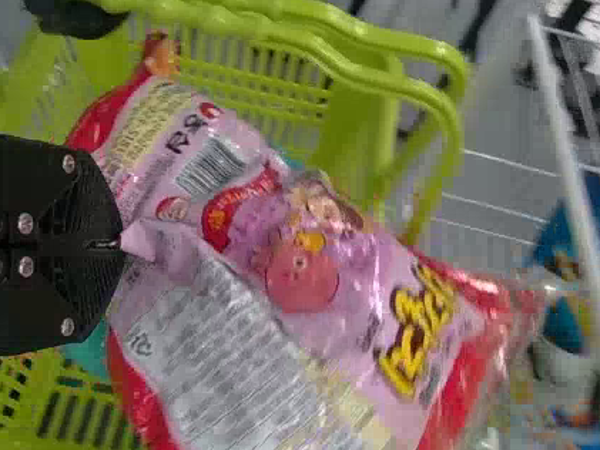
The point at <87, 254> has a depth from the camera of 15.4 cm.
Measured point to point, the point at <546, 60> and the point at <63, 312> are 41.3 cm apart.
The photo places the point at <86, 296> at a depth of 15.5 cm.
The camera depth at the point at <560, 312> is 49.8 cm.
